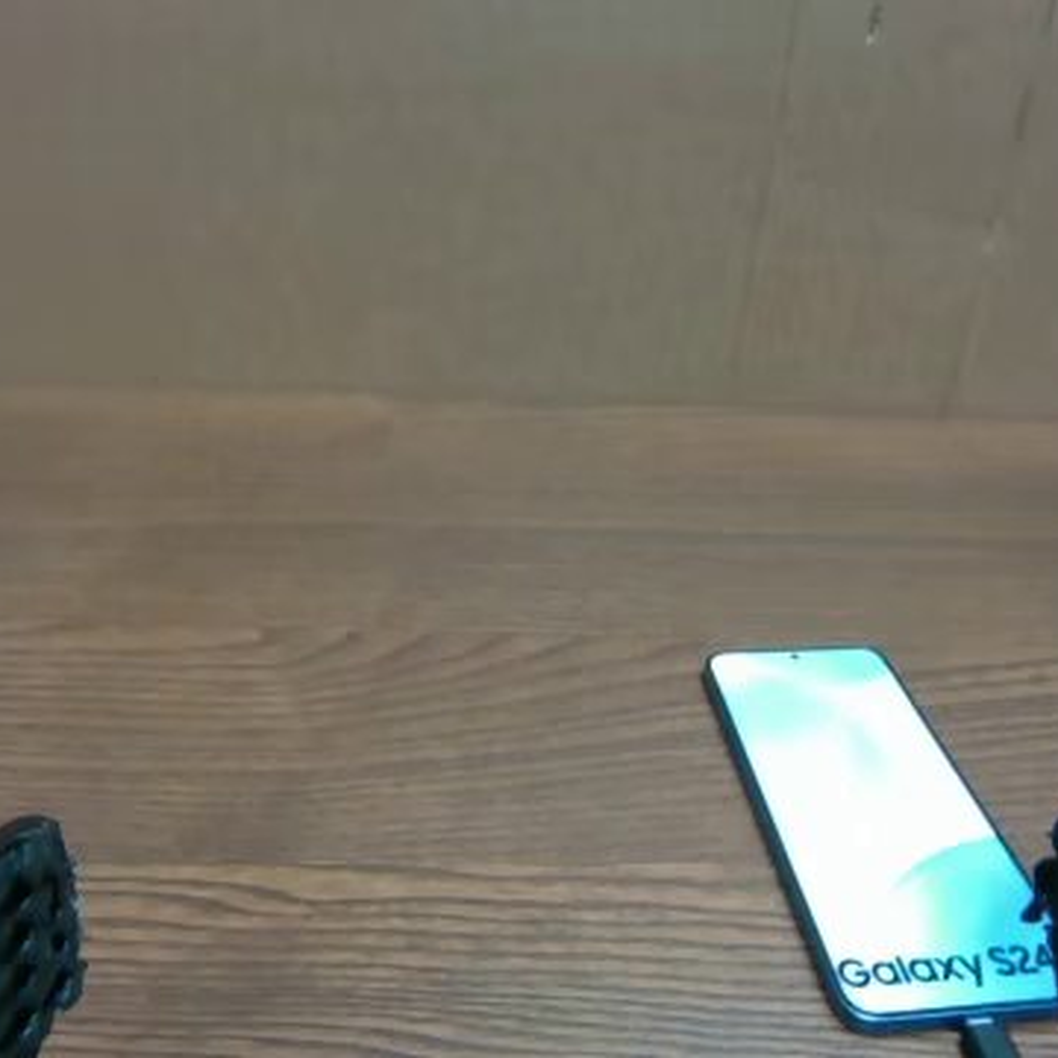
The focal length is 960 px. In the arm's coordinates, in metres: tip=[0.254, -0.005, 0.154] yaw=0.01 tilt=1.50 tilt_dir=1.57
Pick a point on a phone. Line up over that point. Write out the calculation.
Phone: at (897, 865)
Going straight down, the gripper lands: below the image
Offset right in the image ≈ 0.124 m
Offset up in the image ≈ 0.139 m
Image right, in the arm's axes = (cos(yaw), sin(yaw)) = (cos(0.01), sin(0.01)) = (1.000, 0.010)
Image up, in the arm's axes = (-sin(yaw), cos(yaw)) = (-0.010, 1.000)
Move = offset right * image right + offset up * image up = 0.124 * (1.000, 0.010) + 0.139 * (-0.010, 1.000) = (0.123, 0.140) m
New position = tip + move = (0.254, -0.005) + (0.123, 0.140) = (0.377, 0.135) m
Length of the move = sqrt(0.123^2 + 0.140^2) = 0.186 m
Lined up to begin with (within 0.02 m)? 0.186 >= 0.02, so no
